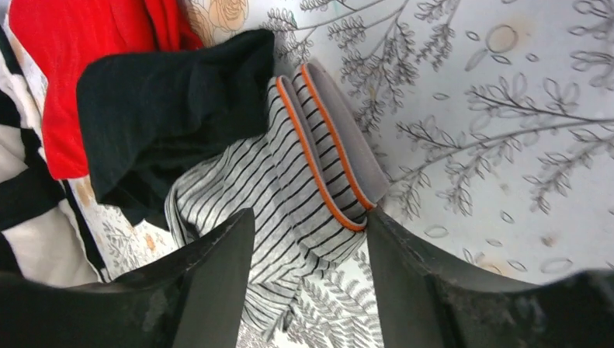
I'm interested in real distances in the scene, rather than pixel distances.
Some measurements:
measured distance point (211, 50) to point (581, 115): 150 millimeters.
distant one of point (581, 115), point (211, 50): Point (211, 50).
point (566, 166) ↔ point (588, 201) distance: 14 millimeters.
